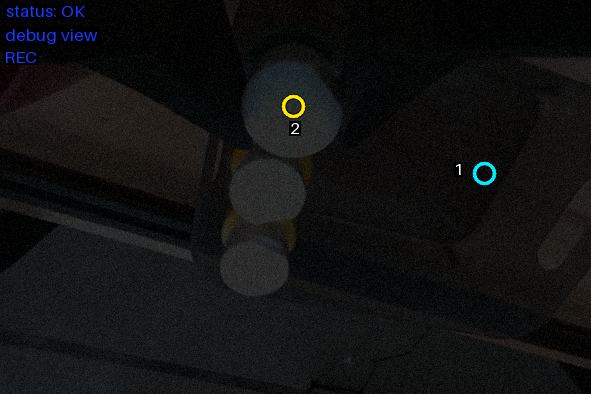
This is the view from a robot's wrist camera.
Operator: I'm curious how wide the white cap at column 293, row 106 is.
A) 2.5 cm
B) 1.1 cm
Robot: A
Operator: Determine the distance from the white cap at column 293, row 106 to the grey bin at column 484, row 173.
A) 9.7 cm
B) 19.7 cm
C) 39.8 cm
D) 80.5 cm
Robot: B
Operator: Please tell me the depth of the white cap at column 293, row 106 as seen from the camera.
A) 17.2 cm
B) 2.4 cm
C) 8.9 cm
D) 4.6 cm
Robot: C
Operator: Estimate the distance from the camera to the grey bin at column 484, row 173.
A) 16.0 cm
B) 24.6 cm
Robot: B
